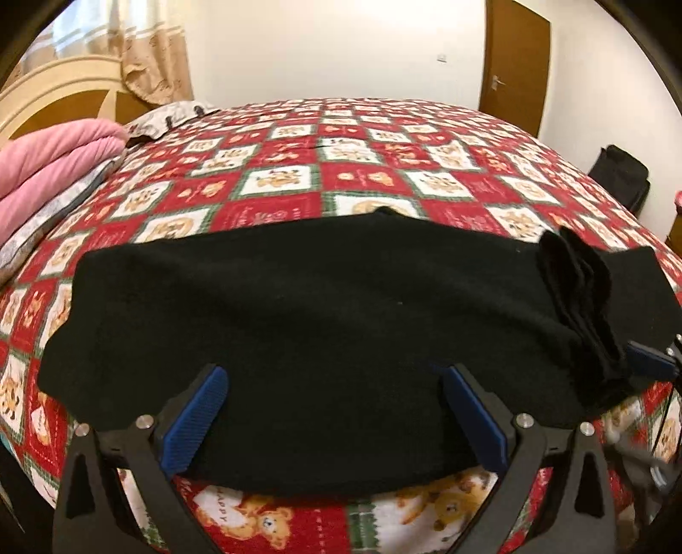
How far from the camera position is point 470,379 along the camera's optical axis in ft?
0.286

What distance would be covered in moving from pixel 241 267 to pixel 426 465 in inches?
5.31

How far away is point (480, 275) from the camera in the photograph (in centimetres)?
14.4

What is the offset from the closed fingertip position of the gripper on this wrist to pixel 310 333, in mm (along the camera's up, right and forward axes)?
(15, -11, -12)

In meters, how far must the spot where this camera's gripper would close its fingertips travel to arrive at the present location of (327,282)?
0.040

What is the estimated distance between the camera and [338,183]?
0.841 ft

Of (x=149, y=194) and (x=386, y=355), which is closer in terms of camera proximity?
(x=386, y=355)

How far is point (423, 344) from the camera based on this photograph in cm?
11.7

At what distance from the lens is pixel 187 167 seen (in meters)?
0.339

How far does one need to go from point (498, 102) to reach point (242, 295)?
2863mm

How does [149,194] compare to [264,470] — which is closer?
[264,470]

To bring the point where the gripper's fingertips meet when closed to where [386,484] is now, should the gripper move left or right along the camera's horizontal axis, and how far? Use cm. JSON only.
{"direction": "right", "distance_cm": 2.1}

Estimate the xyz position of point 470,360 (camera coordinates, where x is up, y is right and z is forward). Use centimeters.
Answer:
(-3.4, 6.6, 11.0)

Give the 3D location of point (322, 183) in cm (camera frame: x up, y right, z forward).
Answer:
(11.0, -1.1, 25.4)

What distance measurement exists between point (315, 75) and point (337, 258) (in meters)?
2.114

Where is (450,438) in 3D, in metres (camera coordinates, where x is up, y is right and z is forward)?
(-0.062, 0.049, 0.089)

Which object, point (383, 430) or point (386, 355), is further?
point (386, 355)

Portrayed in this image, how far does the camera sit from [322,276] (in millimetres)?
143

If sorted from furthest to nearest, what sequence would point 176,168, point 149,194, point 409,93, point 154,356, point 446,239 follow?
point 409,93 > point 176,168 > point 149,194 > point 446,239 > point 154,356

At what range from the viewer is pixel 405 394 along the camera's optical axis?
0.331 feet

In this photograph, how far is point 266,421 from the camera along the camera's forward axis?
3.69 inches

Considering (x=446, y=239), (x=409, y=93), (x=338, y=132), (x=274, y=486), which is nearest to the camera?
(x=274, y=486)

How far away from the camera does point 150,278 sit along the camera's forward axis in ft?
0.436

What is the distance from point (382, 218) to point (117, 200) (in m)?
0.388

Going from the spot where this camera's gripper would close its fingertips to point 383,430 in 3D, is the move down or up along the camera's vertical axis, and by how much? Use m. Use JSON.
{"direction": "down", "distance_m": 0.021}

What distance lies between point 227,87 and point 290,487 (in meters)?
2.222

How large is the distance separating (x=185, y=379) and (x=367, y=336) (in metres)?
0.088
